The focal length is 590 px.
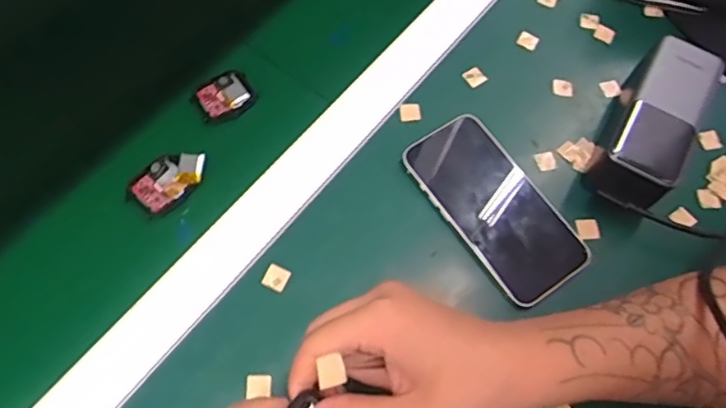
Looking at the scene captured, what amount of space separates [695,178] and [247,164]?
0.35 m

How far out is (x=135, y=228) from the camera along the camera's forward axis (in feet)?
1.39

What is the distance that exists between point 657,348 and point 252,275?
0.837 feet

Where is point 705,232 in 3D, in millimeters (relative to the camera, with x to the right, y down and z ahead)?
(251, 21, 431)

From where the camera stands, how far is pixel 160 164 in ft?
1.43

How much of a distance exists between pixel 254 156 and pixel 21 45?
0.36 meters

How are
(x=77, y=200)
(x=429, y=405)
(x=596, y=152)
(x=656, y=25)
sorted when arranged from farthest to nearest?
1. (x=656, y=25)
2. (x=596, y=152)
3. (x=77, y=200)
4. (x=429, y=405)

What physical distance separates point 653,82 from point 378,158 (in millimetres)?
231

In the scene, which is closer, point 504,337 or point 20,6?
point 504,337

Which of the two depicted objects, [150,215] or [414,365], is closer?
[414,365]

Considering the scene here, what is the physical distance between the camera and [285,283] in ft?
1.35

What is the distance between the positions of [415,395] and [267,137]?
0.24 m

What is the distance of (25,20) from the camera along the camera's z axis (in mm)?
618

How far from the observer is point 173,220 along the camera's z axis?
429 mm

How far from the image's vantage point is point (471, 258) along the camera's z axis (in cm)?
42.1

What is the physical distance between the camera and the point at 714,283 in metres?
0.35

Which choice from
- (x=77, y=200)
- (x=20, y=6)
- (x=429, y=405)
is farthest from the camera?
(x=20, y=6)

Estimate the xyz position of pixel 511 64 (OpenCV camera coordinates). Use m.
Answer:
(0.127, -0.119, 0.500)

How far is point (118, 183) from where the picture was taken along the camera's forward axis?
0.42m

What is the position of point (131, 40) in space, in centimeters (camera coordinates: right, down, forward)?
(-26.6, -18.7, 67.0)

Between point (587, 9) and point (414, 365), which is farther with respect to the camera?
point (587, 9)

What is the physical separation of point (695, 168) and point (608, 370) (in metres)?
0.23

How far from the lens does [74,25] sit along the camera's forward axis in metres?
0.64
